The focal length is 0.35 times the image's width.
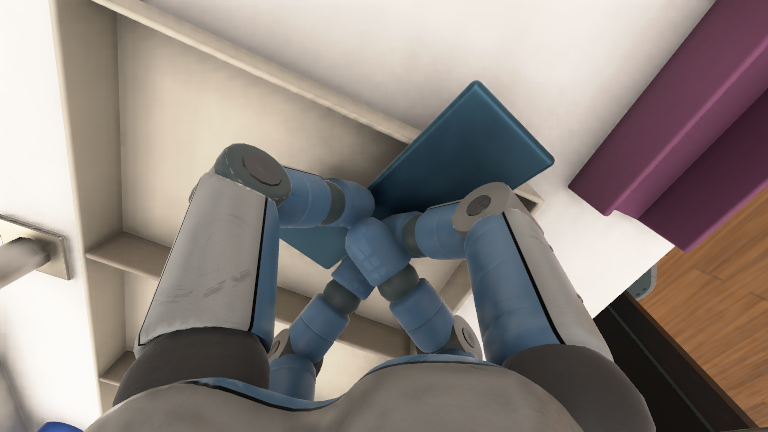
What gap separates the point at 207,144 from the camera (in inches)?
6.31

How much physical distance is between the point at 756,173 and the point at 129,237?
13.23 inches

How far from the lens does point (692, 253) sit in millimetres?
1010

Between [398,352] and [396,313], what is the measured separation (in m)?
0.10

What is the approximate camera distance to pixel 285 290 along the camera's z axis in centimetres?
20.6

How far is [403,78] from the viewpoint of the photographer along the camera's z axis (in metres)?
0.14

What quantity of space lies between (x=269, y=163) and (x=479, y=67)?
109 mm

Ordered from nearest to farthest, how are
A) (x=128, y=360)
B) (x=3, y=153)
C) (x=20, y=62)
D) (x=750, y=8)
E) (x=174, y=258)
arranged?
(x=174, y=258) < (x=750, y=8) < (x=20, y=62) < (x=3, y=153) < (x=128, y=360)

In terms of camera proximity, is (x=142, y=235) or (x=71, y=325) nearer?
(x=142, y=235)

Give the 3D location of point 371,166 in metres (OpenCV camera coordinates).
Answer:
(-0.007, -0.028, 0.160)

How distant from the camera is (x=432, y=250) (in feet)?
0.35

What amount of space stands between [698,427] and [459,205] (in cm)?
70.1

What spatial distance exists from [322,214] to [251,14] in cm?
10.4

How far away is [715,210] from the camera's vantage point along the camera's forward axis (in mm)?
131

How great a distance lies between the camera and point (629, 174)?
0.13 metres

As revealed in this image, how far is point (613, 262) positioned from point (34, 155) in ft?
1.20

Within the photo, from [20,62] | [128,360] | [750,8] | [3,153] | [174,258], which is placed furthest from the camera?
[128,360]

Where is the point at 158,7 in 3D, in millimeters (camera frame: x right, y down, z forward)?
(-105, -97, 133)

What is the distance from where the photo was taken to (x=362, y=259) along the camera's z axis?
0.12m

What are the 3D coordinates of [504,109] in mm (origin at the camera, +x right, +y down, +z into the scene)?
(43, -38, 103)

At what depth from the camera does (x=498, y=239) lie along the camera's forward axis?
73 millimetres

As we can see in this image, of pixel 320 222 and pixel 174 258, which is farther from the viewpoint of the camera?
pixel 320 222
